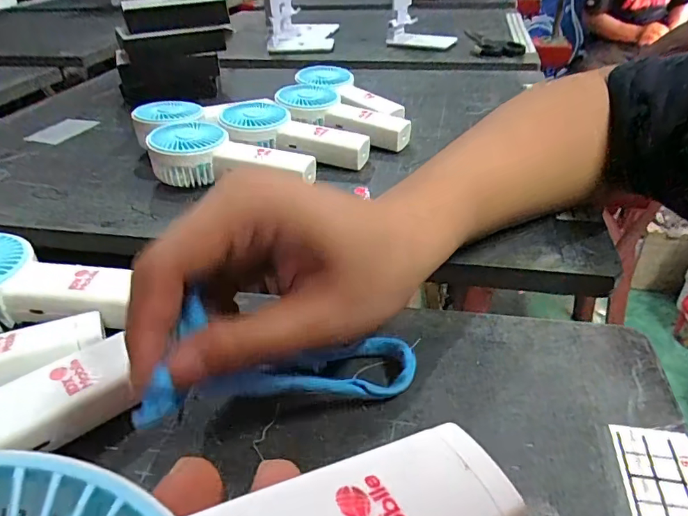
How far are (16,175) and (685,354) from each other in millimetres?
1511

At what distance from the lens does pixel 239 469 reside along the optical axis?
200mm

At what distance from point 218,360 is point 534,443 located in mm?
135

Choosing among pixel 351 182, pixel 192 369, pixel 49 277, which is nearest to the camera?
pixel 192 369

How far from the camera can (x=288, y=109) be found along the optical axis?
44.4 centimetres

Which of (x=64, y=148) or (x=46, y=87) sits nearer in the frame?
(x=64, y=148)

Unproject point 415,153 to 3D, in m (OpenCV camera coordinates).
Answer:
(0.068, -0.098, 0.435)

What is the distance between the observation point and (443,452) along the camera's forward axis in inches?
4.49

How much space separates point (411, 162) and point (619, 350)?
0.787 feet

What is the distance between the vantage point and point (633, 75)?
0.30 metres

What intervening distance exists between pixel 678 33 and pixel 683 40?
4.5 centimetres

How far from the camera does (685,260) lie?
1.42m

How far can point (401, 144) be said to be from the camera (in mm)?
440

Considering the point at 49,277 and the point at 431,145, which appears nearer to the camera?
the point at 49,277

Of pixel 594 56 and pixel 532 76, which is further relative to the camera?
pixel 594 56

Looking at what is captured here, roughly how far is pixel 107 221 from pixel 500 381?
0.30 m

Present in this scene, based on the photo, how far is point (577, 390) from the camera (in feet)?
0.71

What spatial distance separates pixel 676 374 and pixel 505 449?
1.31 metres

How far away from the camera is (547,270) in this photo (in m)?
0.29

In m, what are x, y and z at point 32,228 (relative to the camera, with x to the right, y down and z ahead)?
(-0.237, -0.023, 0.367)

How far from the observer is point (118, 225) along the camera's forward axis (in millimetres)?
360

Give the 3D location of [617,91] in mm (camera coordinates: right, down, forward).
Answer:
(180, -109, 301)

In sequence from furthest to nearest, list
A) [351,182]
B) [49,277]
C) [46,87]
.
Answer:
[46,87] > [351,182] > [49,277]
